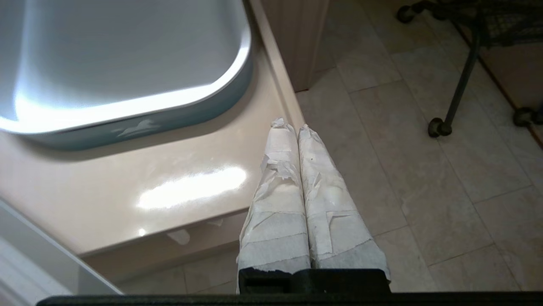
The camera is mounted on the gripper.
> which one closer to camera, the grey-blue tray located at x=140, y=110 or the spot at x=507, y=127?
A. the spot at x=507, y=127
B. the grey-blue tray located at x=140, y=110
B.
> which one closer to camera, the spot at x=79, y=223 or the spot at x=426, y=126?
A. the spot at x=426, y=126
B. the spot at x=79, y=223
B.
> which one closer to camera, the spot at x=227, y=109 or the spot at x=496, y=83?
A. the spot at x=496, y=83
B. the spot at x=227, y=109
B.
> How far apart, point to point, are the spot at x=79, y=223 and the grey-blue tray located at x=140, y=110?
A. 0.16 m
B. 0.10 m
A.
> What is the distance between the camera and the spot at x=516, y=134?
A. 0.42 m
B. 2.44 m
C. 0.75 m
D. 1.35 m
D.
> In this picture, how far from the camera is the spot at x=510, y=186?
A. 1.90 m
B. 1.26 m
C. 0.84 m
B.
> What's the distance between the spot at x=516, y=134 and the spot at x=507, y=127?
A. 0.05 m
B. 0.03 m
A.
